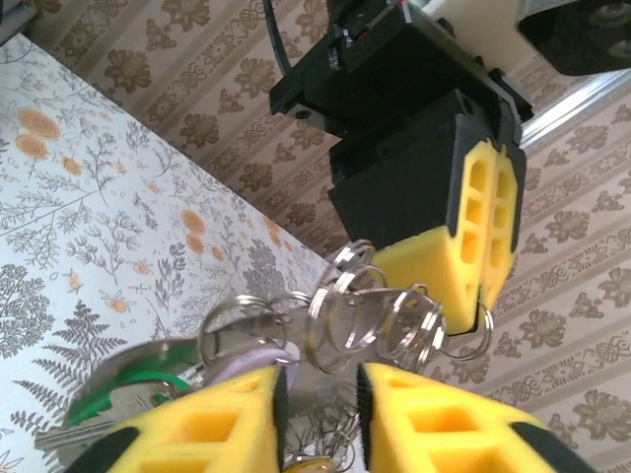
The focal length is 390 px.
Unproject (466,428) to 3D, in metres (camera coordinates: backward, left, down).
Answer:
(-0.068, -0.026, 0.034)

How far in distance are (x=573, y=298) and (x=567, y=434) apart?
20.9cm

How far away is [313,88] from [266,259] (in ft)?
1.718

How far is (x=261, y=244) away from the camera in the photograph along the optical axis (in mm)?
654

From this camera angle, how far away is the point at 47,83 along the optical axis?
0.452 meters

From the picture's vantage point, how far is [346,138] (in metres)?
0.160

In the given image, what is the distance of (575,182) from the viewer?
2.360 feet

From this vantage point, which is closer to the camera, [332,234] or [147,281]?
[147,281]

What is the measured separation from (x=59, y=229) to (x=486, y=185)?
14.56 inches

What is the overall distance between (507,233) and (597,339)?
1.925 ft

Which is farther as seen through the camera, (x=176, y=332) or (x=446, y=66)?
(x=176, y=332)

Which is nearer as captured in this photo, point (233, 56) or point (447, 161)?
point (447, 161)

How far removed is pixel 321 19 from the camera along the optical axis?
0.594 m

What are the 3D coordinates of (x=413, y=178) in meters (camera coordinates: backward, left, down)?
(-0.126, -0.031, -0.019)

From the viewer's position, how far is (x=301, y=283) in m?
0.694

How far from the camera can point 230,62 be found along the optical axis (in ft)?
2.009

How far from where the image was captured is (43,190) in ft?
1.187
